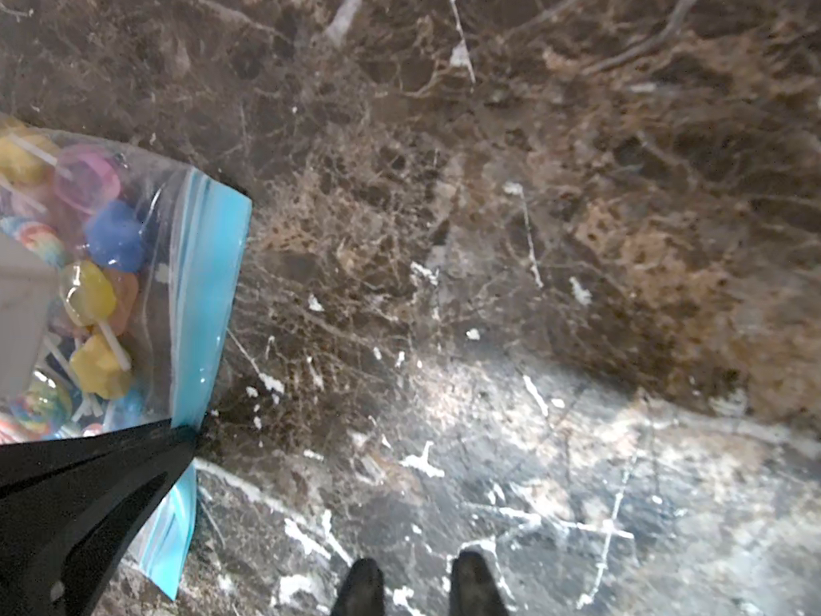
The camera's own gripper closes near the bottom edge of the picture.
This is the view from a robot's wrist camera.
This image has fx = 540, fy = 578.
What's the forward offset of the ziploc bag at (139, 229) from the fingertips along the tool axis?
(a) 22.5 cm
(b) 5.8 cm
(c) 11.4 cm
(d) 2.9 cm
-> c
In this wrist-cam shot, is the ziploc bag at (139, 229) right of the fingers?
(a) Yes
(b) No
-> b
